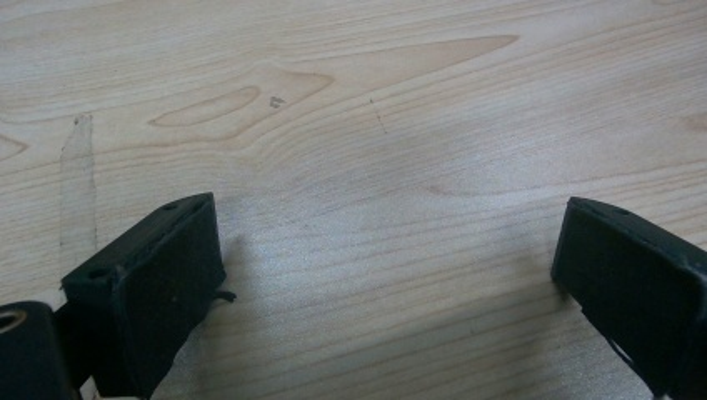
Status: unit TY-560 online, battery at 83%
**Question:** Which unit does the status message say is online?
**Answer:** TY-560

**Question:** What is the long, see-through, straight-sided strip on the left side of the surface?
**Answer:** It looks like a strip of clear tape, or the mark left by one.

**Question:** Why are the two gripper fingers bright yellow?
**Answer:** They aren't yellow; they're black.

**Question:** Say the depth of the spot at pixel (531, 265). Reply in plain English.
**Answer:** The depth is 5 inches.

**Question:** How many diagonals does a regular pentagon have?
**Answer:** Five

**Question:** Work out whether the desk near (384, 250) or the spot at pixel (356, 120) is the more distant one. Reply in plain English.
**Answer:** The spot at pixel (356, 120), I'd say.

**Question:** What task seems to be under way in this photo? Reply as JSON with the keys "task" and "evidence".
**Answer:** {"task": "none clear", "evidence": "the gripper is open and no object is between its fingers"}

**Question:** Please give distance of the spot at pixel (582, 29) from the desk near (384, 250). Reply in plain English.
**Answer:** I'd say 6 inches.

